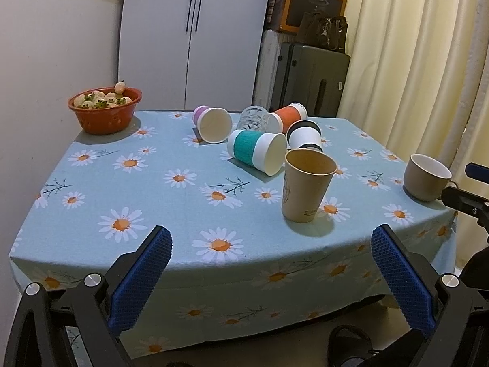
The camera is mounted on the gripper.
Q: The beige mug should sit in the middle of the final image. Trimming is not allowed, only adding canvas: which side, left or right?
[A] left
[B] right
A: [B]
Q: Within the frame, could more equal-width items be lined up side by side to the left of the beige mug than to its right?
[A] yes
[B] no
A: [A]
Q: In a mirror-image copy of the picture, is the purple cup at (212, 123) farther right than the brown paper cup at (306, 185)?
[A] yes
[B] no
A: [A]
